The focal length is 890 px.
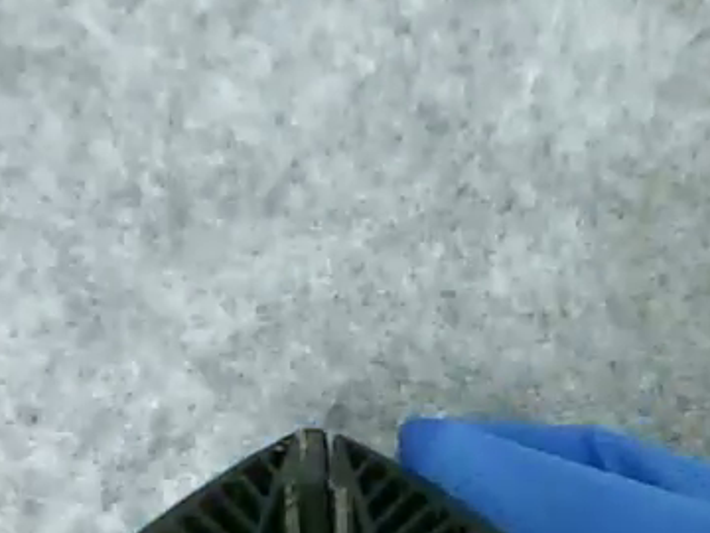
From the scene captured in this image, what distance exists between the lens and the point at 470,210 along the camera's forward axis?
124 mm

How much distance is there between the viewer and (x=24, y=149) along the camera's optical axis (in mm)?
119

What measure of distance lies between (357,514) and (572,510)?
0.03 m

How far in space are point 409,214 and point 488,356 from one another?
0.02 m

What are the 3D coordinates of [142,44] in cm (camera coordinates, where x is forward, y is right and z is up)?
(11.9, -2.8, 2.9)

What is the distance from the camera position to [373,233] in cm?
12.3

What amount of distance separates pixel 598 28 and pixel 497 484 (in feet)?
0.20

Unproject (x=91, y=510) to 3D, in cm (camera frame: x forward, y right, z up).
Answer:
(12.5, -3.7, -3.4)

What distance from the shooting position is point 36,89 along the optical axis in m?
0.12

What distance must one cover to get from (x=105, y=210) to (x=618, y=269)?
0.07 metres

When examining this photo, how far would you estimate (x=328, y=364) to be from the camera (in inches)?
4.91

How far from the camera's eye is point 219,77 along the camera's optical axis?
120 millimetres

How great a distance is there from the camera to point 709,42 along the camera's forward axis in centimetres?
12.3

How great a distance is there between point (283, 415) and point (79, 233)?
3.7 centimetres

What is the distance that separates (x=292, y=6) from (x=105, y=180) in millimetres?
34

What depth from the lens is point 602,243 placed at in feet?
0.41

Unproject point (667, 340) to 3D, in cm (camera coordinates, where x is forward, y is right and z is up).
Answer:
(12.8, 4.5, -1.1)

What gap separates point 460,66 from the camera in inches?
4.78
